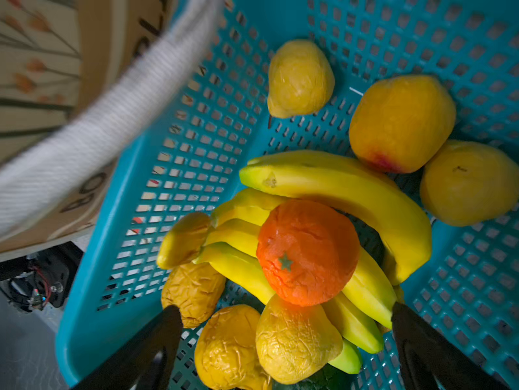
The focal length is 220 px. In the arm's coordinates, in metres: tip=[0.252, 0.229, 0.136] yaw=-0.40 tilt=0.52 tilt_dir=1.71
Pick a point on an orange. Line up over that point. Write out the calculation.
Orange: pixel (307, 251)
Going straight down, the gripper lands at: (298, 282)
Offset right in the picture ≈ 0.005 m
Offset up in the picture ≈ 0.017 m
Picture right, in the arm's axes = (cos(yaw), sin(yaw)) = (cos(-0.40), sin(-0.40)) = (0.921, -0.389)
Picture up, in the arm's axes = (-sin(yaw), cos(yaw)) = (0.389, 0.921)
Move = offset right * picture right + offset up * picture up = 0.005 * (0.921, -0.389) + 0.017 * (0.389, 0.921) = (0.011, 0.014) m
Target = tip + move = (0.252, 0.229) + (0.011, 0.014) = (0.263, 0.243) m
Distance to move = sqrt(0.011^2 + 0.014^2) = 0.018 m
Lined up before moving (within 0.02 m)? 0.018 < 0.02, so yes
